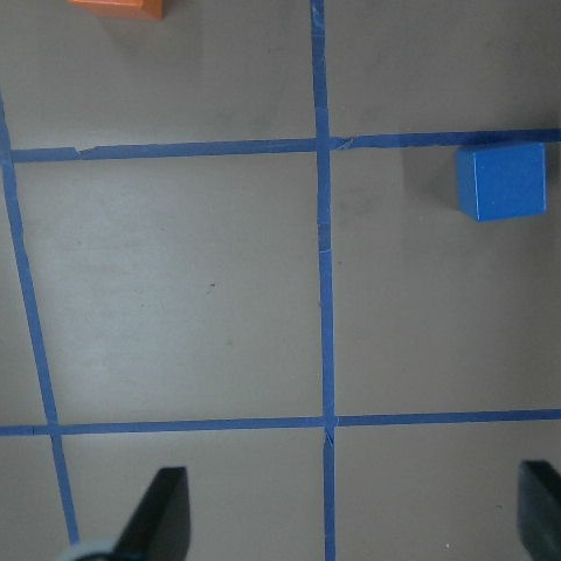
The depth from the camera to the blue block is 37.3 cm.
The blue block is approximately 6.3 cm in width.
